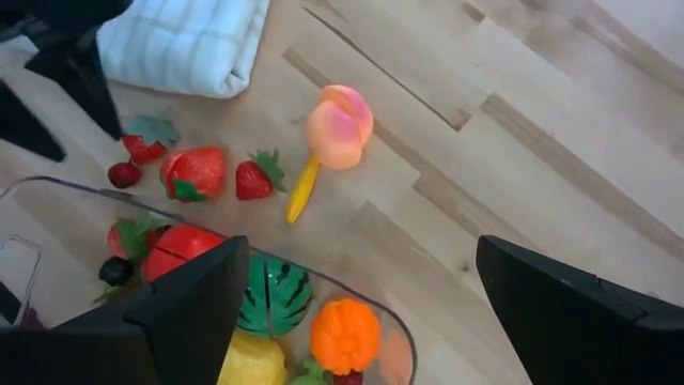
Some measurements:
> To drag a selection box from the center of the pink-orange toy fruit seen at (x=340, y=118) to the center of the striped watermelon in top-origin pixel coordinates, would the y displacement be negative or positive?
Positive.
> Annotating this image, I draw a line starting at the gripper and ending at the striped watermelon. Does it head right or left?
Left.
> Sweeping a ruler's edge bottom-to-top across the picture, which object does it meet first, the striped watermelon or the pink-orange toy fruit seen at (x=340, y=118)?
The striped watermelon.
